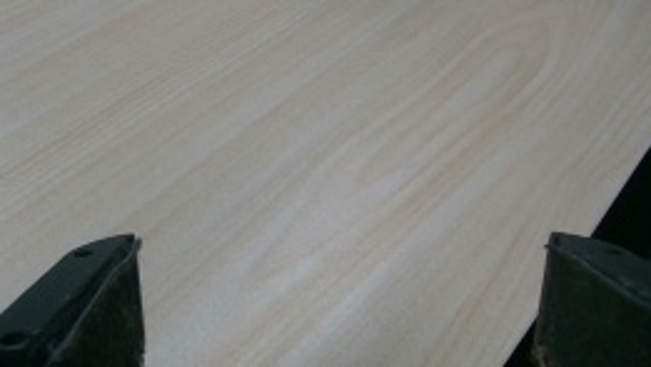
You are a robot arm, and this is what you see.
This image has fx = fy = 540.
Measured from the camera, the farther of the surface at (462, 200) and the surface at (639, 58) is the surface at (639, 58).
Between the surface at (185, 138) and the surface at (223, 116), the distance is 0.7 in.
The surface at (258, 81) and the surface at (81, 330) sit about 5.8 in from each other.
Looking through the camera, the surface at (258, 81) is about 8.1 in away.
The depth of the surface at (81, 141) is 7.0 in.
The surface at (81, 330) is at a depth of 2.7 in.
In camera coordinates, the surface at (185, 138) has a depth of 7.2 in.
